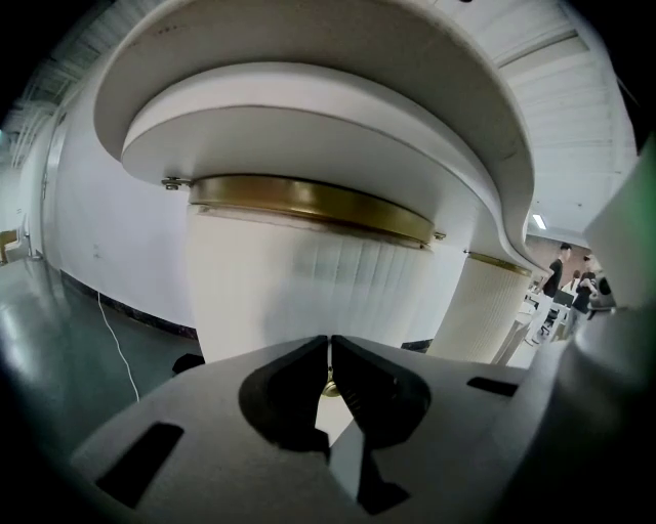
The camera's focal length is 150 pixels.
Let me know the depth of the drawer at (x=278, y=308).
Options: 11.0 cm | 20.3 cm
11.0 cm
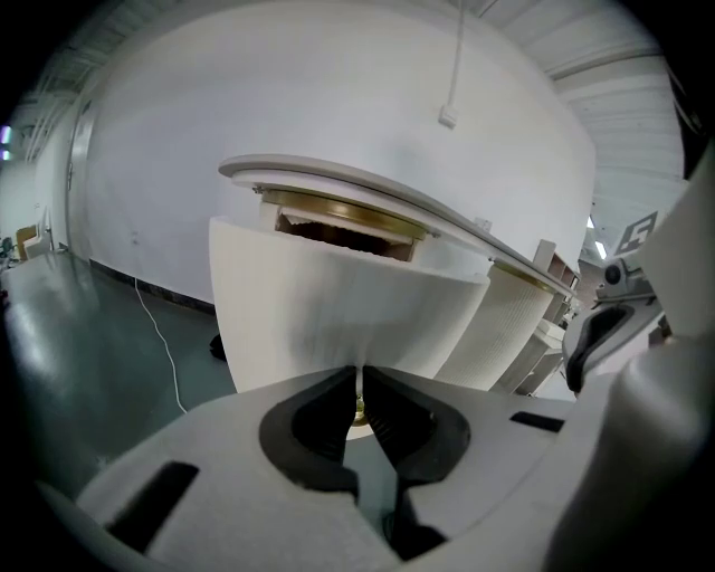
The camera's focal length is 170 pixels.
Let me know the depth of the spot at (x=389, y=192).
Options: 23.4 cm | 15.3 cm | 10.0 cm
15.3 cm
